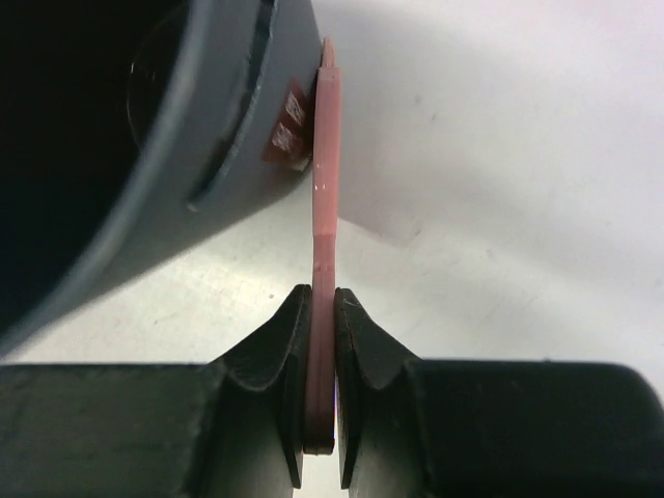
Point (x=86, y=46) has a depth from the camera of 25.0 centimetres.
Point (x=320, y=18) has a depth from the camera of 27.7 centimetres.
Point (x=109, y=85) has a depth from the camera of 26.6 centimetres.
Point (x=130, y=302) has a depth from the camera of 33.1 centimetres.
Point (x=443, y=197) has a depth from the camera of 28.7 centimetres.
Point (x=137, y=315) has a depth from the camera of 33.2 centimetres.
